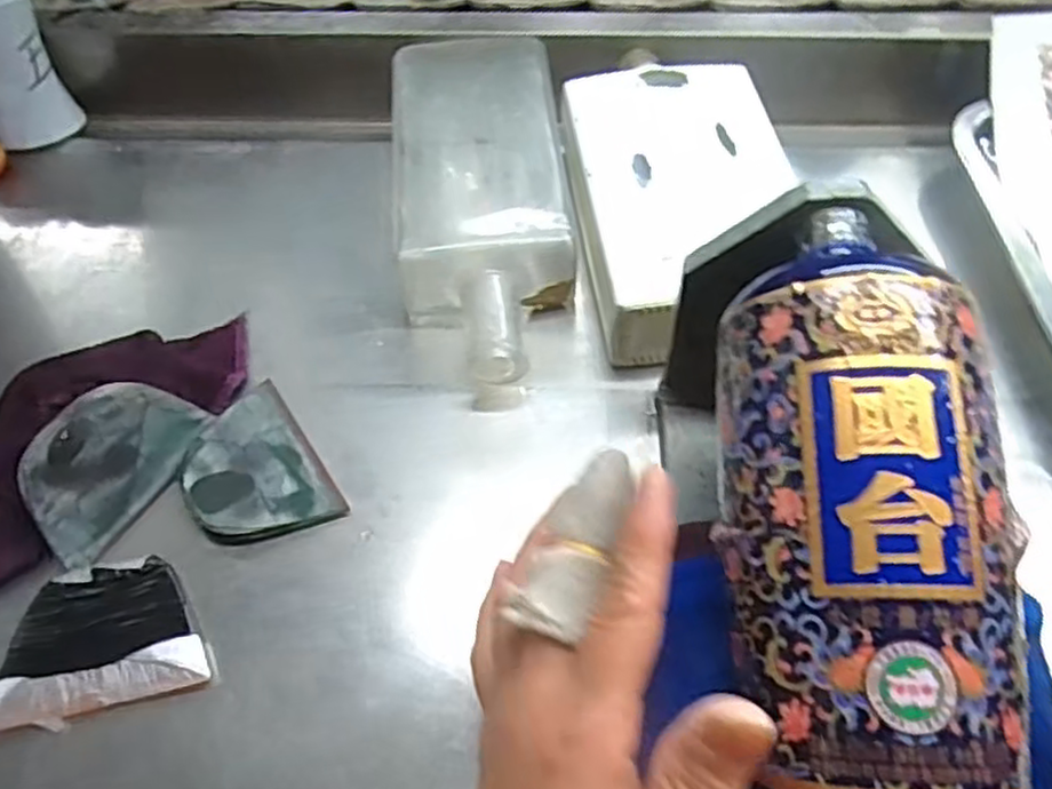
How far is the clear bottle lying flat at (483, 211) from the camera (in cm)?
44.1
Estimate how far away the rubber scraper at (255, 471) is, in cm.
37.7
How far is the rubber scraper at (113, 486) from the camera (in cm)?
36.8
